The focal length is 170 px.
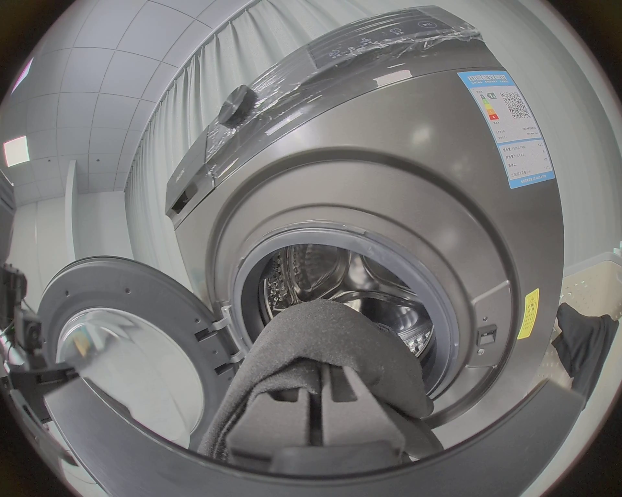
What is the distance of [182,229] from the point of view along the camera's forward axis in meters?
0.290

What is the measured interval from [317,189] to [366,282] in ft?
1.170

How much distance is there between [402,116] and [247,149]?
0.165 meters

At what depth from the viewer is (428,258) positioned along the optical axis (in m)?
0.129

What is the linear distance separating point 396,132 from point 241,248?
22.6cm

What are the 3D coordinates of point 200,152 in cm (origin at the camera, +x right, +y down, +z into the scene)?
(-17.6, -15.3, 21.4)

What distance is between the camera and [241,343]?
0.287 m

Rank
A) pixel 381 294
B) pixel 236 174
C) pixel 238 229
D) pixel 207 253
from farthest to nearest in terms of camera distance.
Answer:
pixel 381 294 > pixel 207 253 > pixel 238 229 > pixel 236 174

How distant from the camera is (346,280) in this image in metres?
0.471

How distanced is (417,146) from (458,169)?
0.123ft

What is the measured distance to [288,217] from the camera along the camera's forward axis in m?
0.184

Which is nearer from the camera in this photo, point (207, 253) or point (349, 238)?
point (349, 238)

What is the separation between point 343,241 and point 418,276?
0.074 m

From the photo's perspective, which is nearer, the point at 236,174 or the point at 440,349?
the point at 440,349

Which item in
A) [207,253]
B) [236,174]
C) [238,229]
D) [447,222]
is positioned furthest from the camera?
[207,253]

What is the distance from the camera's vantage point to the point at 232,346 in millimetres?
286

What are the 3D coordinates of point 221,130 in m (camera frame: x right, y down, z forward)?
(-0.123, -0.164, 0.186)

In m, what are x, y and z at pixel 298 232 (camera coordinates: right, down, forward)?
(-0.013, -0.017, 0.173)

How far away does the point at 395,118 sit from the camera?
107 mm

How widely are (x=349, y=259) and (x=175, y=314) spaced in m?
0.410

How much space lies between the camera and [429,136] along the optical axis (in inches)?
3.91

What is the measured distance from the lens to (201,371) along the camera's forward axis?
0.224 m

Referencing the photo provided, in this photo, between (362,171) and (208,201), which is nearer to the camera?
(362,171)
